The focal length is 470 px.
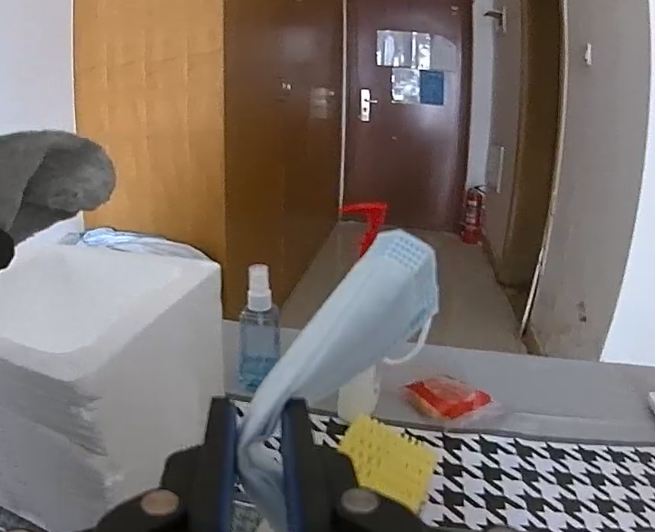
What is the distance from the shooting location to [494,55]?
128.27 inches

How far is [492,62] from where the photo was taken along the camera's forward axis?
338.2 cm

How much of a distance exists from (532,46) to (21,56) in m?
2.529

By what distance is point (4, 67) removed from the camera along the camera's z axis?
1.079 m

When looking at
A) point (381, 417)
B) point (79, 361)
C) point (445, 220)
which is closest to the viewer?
point (79, 361)

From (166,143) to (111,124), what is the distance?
23.3 cm

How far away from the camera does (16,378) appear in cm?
20.1

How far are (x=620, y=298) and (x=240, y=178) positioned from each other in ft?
4.314

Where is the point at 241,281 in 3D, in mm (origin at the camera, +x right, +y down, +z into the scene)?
(-319, 57, 1732)

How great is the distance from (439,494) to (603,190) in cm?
144.4

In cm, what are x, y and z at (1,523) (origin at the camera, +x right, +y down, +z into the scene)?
(-24.2, 19.7, 25.2)

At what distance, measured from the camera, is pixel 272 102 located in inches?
73.61

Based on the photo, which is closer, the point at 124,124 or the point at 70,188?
the point at 70,188

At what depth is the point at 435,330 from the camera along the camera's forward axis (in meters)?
2.257

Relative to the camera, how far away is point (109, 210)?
157.1 cm

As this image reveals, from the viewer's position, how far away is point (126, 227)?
5.197 ft

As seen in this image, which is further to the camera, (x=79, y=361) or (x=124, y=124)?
(x=124, y=124)

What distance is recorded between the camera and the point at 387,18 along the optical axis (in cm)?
342.0

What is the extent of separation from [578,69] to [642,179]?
2.409 ft

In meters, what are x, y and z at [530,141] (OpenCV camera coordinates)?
(1.216, -0.734, 2.522)

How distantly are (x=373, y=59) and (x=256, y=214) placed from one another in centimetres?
238.4

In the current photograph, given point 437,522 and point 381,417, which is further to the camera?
point 381,417

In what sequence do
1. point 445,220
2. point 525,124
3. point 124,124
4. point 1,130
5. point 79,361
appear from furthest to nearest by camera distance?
point 445,220, point 525,124, point 124,124, point 1,130, point 79,361
